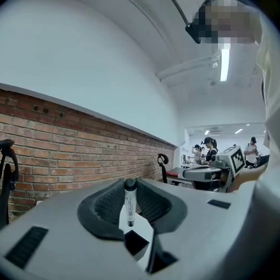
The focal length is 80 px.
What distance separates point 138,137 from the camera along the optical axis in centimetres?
112.4

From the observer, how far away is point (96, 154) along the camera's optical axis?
64.1 cm

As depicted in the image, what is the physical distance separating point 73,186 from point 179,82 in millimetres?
2941

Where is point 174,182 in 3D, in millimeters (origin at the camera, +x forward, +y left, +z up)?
(1399, -643, -774)

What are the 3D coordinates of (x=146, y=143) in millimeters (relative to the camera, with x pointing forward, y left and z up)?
(1281, -98, -47)

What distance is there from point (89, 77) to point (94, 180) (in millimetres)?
842

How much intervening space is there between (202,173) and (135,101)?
89.3 cm

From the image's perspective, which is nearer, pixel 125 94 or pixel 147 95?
pixel 125 94

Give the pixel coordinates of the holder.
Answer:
[136, 241]

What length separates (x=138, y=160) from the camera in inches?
43.68

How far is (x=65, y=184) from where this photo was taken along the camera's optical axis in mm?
412

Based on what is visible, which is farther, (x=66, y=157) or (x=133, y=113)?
(x=133, y=113)

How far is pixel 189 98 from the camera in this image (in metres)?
2.678

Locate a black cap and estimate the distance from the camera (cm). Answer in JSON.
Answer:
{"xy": [130, 184], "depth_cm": 10.0}

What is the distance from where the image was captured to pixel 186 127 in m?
2.621

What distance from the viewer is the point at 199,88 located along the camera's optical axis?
210.5 centimetres

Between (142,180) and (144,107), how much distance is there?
103.0cm

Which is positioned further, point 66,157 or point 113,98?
point 113,98

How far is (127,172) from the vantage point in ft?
3.086
